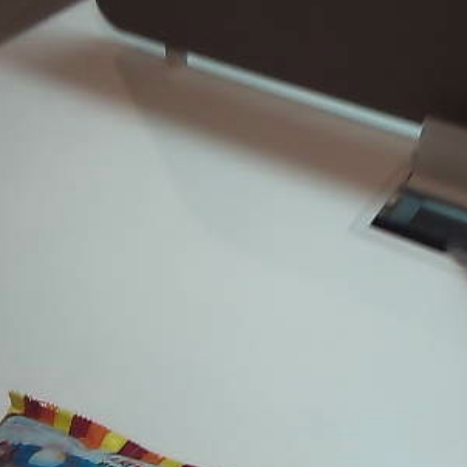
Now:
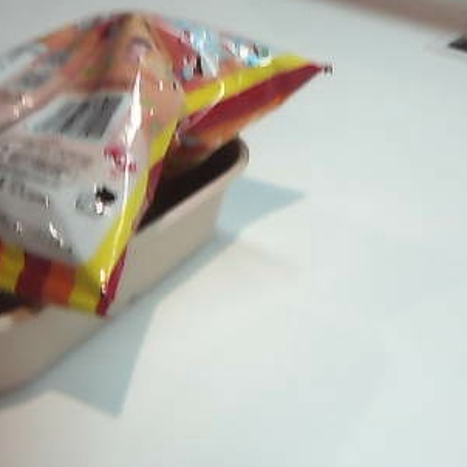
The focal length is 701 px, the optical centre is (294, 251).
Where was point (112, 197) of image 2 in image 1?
out of view
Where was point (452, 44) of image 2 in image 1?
[376, 219]
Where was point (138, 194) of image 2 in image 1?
out of view
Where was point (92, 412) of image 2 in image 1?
out of view
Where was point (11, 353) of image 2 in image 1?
out of view
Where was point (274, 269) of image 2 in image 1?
out of view
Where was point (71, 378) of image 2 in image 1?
out of view
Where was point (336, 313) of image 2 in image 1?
out of view
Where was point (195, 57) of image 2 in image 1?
out of view
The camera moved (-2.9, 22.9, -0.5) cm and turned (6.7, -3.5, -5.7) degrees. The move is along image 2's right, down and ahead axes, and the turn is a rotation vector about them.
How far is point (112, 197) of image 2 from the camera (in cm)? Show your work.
In image 1: out of view, so can't triangulate
Estimated depth ≈ 22.6 cm
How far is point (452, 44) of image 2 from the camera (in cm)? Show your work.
In image 1: (376, 219)
Lens distortion: small
Without the rotation = (376, 219) rotated by (-6.7, 3.5, 5.7) degrees = (419, 312)
Disparity in y = 312 − 44 = 268 px
Pixels from centre = 312 − 251 = 61 px
Depth = (focal length × move down − pixels from centre × move ahead) ÷ disparity = (701 × 22.9 − 61 × (-0.5)) ÷ 268 = (16052.9 − (-30.5)) ÷ 268 = 16083.4 ÷ 268 = 60.0 cm
